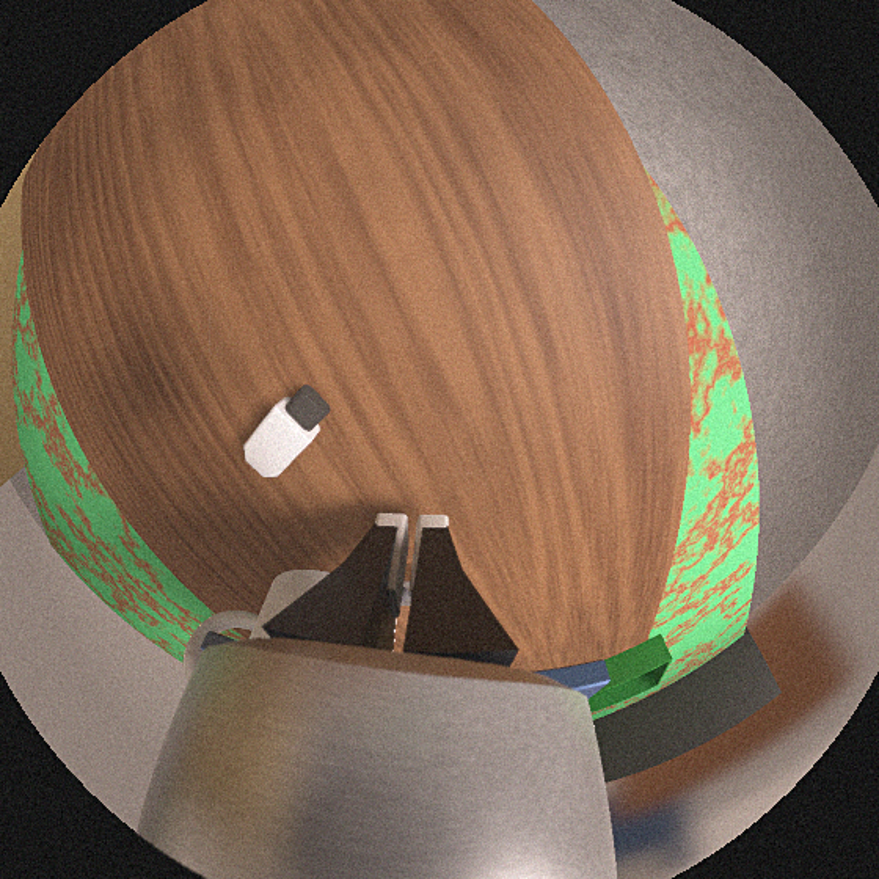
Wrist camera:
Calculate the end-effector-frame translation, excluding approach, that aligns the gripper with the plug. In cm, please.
3.7 centimeters to the left / 3.6 centimeters up.
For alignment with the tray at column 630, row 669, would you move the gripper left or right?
Right.
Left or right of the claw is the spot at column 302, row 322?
Left.
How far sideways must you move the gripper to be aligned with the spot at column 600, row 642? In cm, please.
13.1 centimeters to the right.
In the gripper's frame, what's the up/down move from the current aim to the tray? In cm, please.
18.7 centimeters down.
